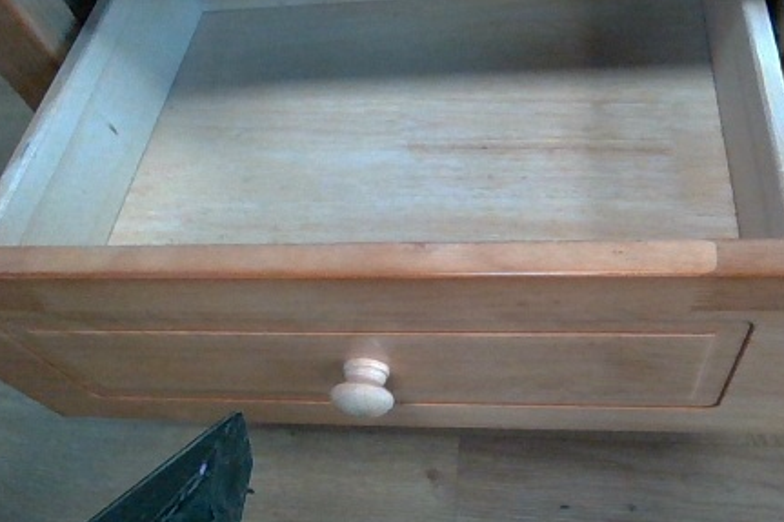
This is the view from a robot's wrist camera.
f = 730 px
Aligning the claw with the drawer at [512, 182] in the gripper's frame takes 1.2 cm to the right and 8.6 cm down.
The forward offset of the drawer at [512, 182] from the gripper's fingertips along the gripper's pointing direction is 28.7 cm.
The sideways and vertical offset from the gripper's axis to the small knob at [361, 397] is 5.2 cm to the left and 11.2 cm down.
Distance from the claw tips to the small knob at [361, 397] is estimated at 18.7 cm.
